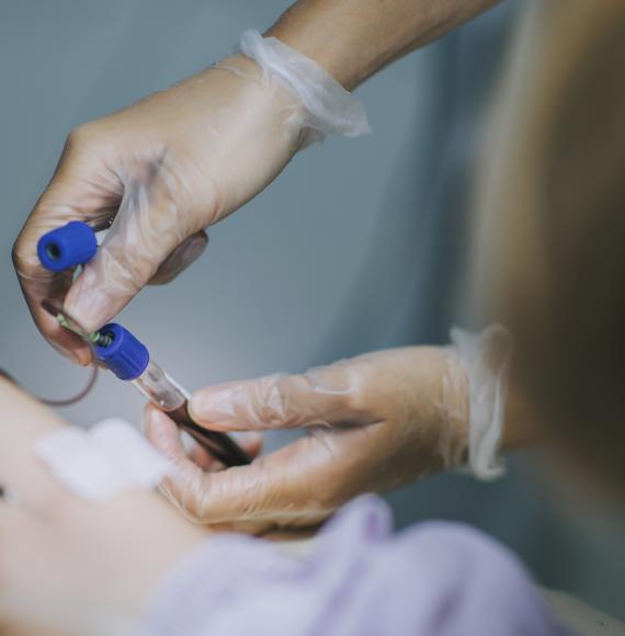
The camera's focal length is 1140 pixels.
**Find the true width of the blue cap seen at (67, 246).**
14 mm

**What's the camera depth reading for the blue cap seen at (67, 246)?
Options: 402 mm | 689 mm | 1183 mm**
402 mm

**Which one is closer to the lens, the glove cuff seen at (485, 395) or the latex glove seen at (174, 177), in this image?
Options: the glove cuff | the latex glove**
the latex glove

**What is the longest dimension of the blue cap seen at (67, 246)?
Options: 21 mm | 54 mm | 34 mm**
21 mm

